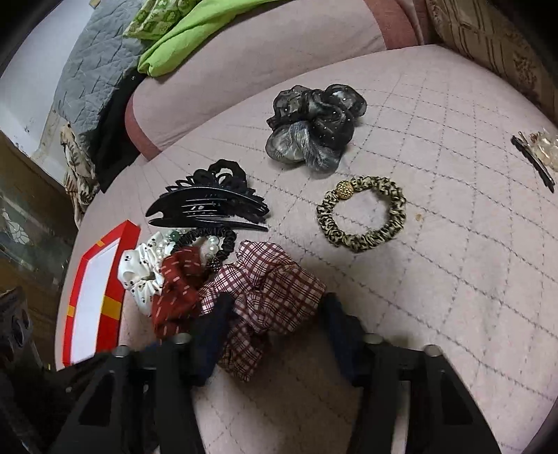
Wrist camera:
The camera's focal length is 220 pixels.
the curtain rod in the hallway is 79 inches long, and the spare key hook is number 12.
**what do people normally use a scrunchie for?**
it's for tying back hair.

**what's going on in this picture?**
a dark gripper is reaching over a bunch of hair accessories, including scrunchies and black claw clips, spread out on a pale pinkish padded surface.

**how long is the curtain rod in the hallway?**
79 inches

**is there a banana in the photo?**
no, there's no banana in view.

**If you measured straight from the spot at pixel x=328, y=368 to the maroon plaid scrunchie at x=269, y=286 with a ruler, what would you get?**
0.059 meters

**What distance is the point at x=436, y=272 from the camera at?**
0.095 meters

